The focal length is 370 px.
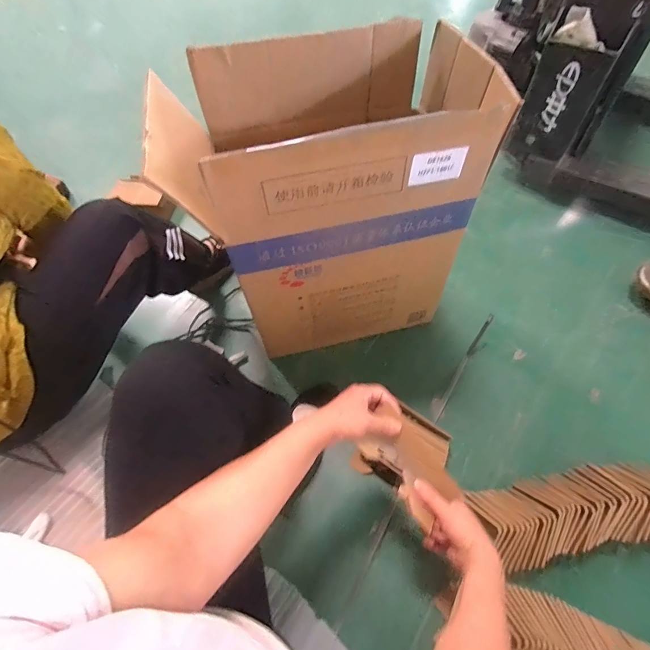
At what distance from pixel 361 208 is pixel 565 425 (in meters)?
0.65

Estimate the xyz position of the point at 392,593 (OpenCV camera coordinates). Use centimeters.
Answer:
(11.7, 45.8, 65.0)

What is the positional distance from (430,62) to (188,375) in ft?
2.17

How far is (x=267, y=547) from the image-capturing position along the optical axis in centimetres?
68.3

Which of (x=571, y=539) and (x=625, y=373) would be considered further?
(x=625, y=373)

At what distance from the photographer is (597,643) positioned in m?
0.54

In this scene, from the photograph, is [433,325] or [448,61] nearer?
[448,61]

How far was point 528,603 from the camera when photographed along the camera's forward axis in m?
0.57

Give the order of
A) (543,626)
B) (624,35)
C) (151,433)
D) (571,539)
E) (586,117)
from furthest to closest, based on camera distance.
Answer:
(586,117), (624,35), (571,539), (543,626), (151,433)

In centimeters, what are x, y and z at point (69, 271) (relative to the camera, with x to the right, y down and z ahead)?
(-39.6, -8.4, 57.8)

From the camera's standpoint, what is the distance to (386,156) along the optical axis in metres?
0.47

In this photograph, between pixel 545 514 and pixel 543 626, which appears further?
pixel 545 514

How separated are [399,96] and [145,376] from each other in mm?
663

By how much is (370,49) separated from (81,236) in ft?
1.84

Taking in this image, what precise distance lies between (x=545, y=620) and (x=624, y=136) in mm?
1493

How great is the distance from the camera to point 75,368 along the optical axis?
0.63 metres

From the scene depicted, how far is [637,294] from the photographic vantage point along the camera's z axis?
0.90 m

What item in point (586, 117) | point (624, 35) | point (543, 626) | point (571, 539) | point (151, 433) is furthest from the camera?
point (586, 117)

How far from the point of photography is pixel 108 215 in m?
0.58

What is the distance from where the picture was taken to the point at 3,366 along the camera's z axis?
54.5cm

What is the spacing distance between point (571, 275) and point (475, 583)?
841 millimetres

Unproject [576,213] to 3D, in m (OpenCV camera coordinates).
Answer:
(0.757, -0.335, 1.069)

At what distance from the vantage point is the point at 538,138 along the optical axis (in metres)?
1.02
